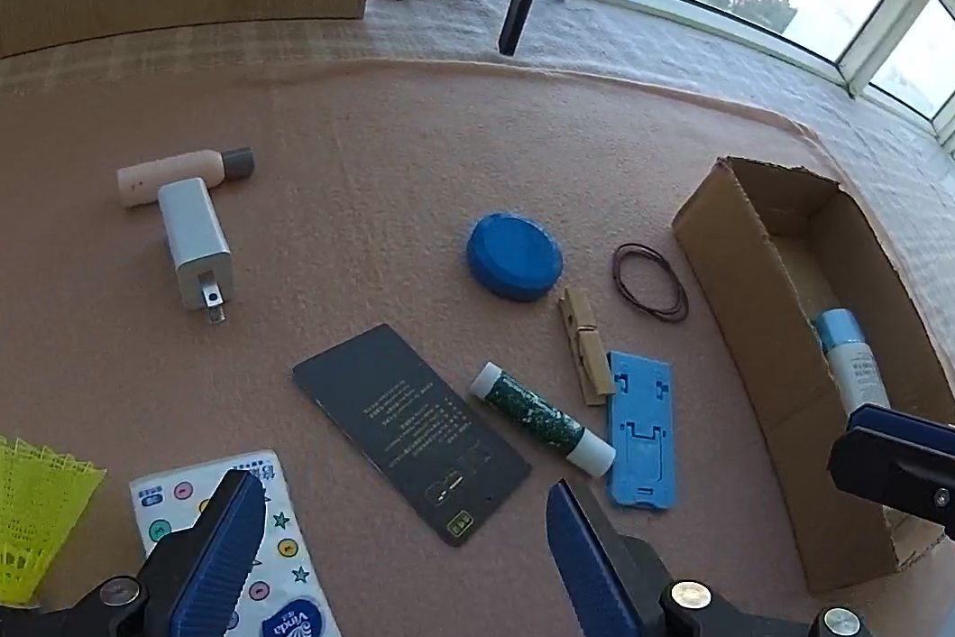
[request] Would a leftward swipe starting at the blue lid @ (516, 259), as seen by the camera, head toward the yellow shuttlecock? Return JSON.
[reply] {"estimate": "yes"}
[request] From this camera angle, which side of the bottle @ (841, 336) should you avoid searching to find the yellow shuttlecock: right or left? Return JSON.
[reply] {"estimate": "right"}
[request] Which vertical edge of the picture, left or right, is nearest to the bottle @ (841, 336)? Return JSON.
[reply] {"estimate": "right"}
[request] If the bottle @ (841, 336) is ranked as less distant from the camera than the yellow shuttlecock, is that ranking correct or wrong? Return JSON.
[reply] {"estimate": "wrong"}
